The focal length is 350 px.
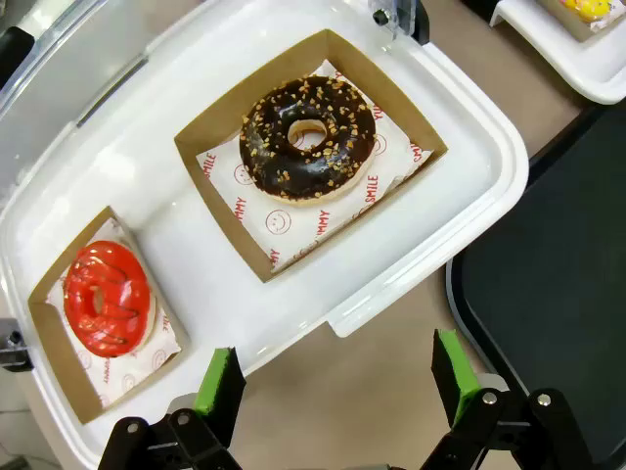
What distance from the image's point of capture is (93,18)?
7.48 inches

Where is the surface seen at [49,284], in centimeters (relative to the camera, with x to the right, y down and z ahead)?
(-25.1, 2.9, 26.0)

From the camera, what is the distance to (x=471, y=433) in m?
0.077

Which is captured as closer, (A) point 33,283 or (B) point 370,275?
(B) point 370,275

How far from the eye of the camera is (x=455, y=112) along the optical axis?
22.0 centimetres

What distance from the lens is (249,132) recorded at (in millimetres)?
222

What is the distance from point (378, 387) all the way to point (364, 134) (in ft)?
0.552

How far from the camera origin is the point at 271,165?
215 millimetres

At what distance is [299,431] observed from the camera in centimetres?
23.7

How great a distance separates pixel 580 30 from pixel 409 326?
291mm

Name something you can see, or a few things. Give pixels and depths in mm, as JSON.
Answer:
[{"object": "paper liner", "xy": [274, 220], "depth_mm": 238}, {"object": "crumbed donut", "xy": [308, 139], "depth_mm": 231}]

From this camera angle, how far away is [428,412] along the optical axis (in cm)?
22.4

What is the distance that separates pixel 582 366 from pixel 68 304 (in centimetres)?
40.1

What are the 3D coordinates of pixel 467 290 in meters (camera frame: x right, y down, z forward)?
(0.100, 0.025, 0.225)

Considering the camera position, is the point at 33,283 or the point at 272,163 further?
the point at 33,283

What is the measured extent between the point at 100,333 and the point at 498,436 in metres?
0.257

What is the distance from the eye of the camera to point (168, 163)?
0.262m
